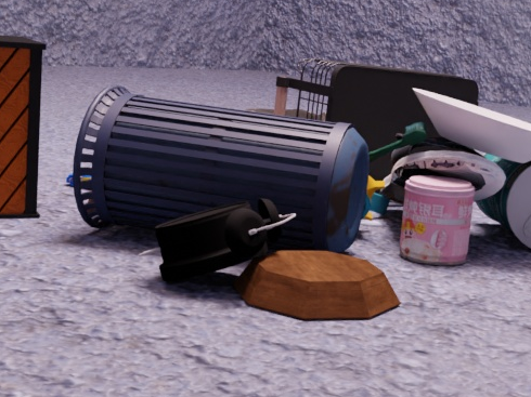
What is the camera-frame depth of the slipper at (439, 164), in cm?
108.0
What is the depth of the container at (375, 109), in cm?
126.6
